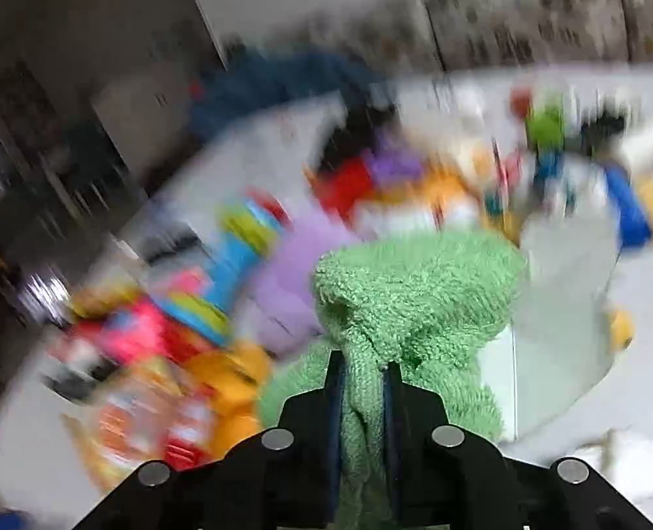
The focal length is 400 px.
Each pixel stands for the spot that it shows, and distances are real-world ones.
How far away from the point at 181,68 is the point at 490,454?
12.069 ft

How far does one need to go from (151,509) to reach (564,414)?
0.200 metres

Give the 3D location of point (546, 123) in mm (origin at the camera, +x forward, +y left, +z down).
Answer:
(323, -206, -136)

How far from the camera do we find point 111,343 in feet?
1.034

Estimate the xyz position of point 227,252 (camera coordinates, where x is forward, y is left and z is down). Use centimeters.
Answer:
(31.5, 7.9, -1.0)

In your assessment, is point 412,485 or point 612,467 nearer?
point 412,485

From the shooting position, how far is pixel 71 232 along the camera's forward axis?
10.944 ft

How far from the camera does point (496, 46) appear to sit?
1.257 metres

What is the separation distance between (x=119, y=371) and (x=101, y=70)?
422.1 cm

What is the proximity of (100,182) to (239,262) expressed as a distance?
3956mm

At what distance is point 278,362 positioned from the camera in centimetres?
26.6

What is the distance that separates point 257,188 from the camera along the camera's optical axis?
1.718ft

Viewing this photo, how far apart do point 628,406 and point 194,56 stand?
3.767m

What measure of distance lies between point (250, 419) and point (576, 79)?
59.6 centimetres

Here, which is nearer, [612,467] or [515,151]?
[612,467]

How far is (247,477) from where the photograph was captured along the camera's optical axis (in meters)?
0.066

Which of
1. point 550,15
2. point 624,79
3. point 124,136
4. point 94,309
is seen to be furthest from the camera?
point 124,136

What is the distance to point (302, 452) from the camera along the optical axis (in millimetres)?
77

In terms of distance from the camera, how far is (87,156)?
11.031ft

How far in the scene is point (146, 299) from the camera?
0.339 m

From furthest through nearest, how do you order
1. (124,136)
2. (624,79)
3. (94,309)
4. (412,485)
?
1. (124,136)
2. (624,79)
3. (94,309)
4. (412,485)

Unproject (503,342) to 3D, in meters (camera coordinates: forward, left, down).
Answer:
(0.200, -0.095, 0.042)

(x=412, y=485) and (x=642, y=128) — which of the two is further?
(x=642, y=128)
